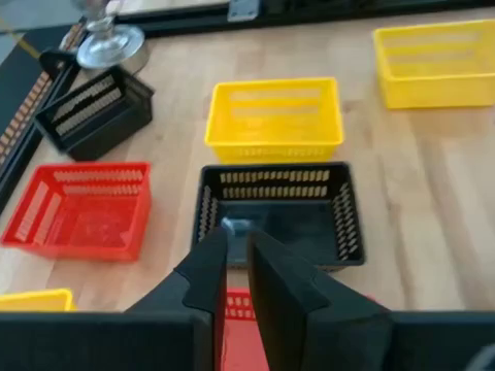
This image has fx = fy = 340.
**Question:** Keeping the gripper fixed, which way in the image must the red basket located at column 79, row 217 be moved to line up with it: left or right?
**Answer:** Right

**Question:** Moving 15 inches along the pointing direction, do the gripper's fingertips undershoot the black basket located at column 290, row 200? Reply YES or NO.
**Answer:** NO

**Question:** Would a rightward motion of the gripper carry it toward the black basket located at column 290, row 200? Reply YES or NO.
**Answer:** YES

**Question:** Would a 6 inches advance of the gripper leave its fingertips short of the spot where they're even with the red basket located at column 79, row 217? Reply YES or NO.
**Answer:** YES

